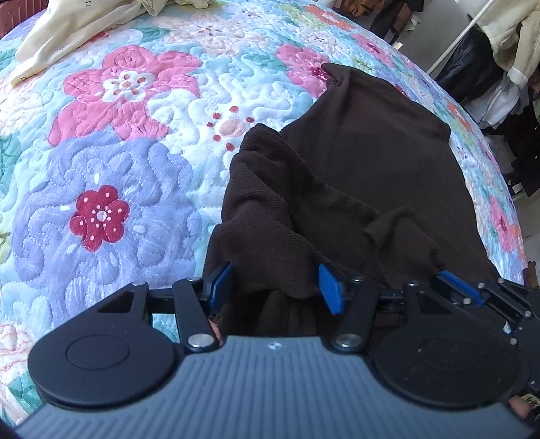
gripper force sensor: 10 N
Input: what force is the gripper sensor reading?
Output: 10 N
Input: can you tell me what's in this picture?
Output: a black gripper with blue fingertips is holding a dark piece of clothing on a colorful floral quilt.
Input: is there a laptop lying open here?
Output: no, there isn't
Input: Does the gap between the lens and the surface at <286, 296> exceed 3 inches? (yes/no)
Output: Yes
